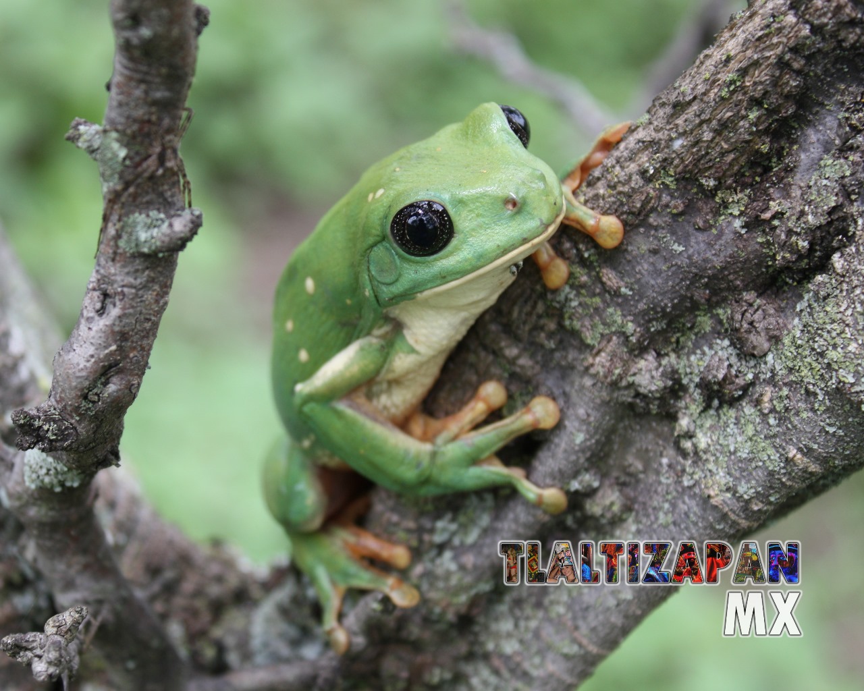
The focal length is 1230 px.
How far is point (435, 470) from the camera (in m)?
0.164
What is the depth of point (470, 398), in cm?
16.7
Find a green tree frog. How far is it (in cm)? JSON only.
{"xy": [403, 340], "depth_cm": 16.8}
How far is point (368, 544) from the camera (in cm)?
17.5
